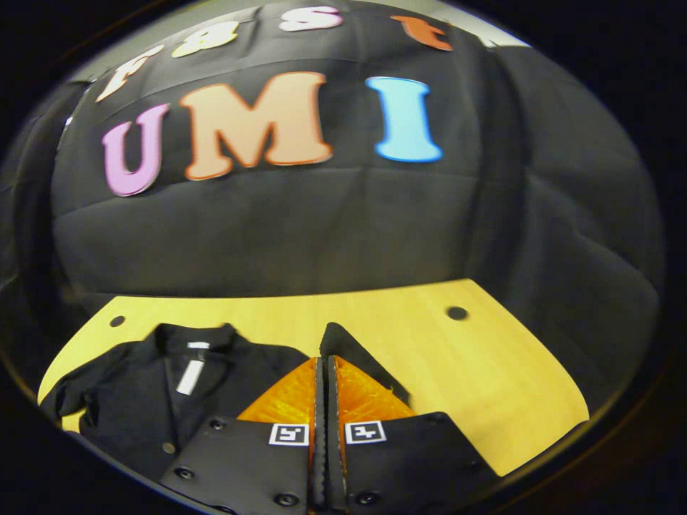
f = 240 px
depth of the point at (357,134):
50.2 cm
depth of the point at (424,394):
27.5 cm
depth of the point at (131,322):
39.8 cm
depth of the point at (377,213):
58.0 cm
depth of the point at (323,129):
48.8 cm
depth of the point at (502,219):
63.3 cm
